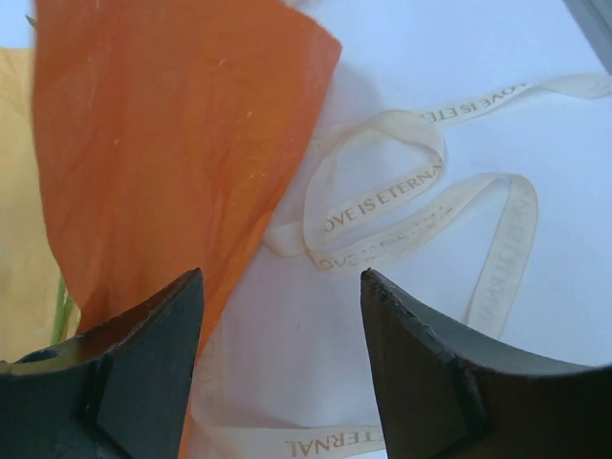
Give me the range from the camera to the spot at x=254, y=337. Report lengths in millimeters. ~272 millimeters
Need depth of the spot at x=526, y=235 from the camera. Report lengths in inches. ~11.3 inches
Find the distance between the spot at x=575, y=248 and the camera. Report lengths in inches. ~11.1 inches
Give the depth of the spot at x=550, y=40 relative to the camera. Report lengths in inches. ~14.3 inches
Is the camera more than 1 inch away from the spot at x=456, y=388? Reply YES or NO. YES
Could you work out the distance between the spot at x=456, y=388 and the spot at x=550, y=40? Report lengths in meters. ~0.397 meters
